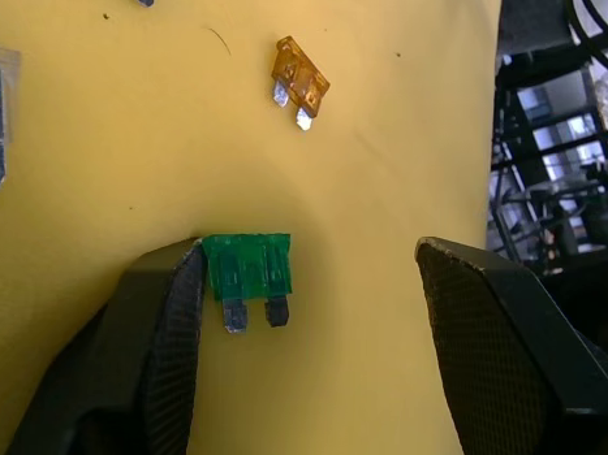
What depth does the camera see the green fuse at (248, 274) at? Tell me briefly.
Roughly 9.7 cm from the viewpoint.
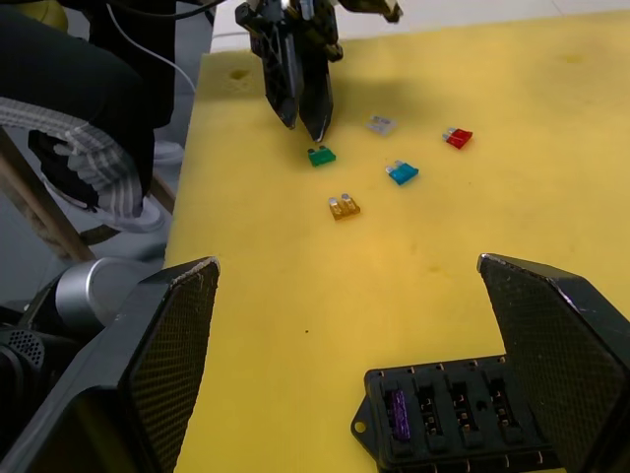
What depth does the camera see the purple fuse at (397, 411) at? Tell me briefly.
Roughly 16.6 cm from the viewpoint.
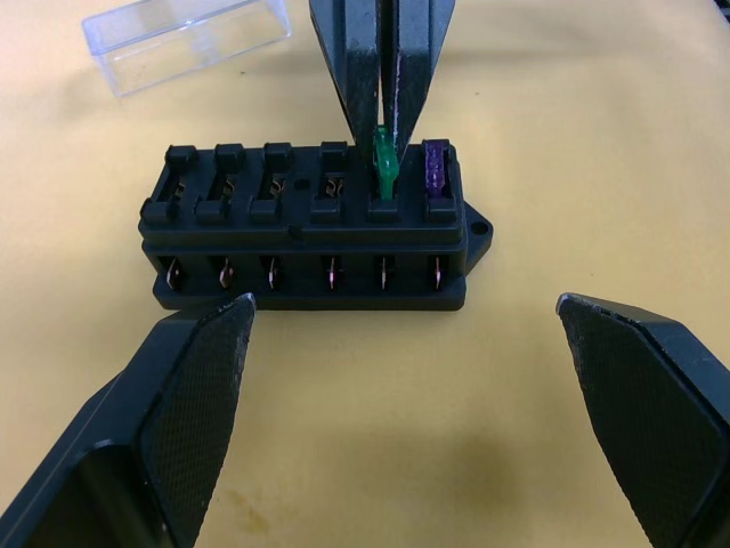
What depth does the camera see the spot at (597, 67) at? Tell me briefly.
Roughly 19.3 cm from the viewpoint.
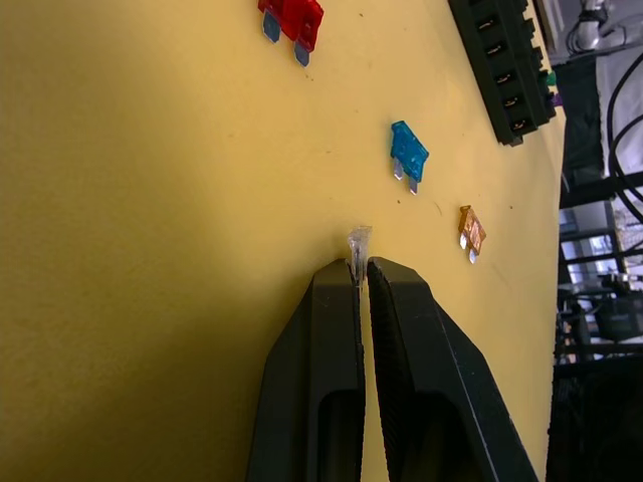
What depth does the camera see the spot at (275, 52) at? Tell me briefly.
Roughly 9.6 cm from the viewpoint.
